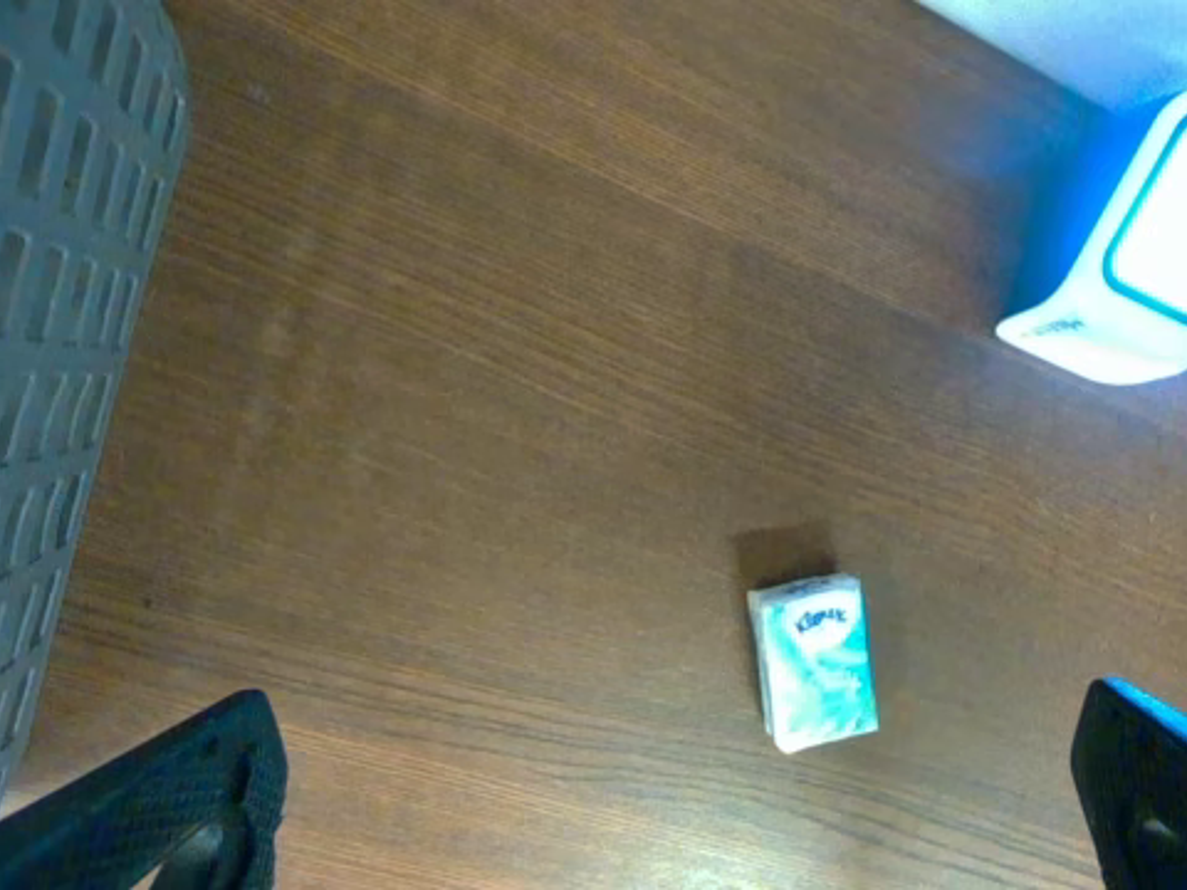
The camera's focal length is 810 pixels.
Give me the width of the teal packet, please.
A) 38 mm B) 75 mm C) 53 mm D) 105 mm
C
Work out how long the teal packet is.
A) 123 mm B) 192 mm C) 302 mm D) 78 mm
D
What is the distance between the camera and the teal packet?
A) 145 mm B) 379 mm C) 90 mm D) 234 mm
B
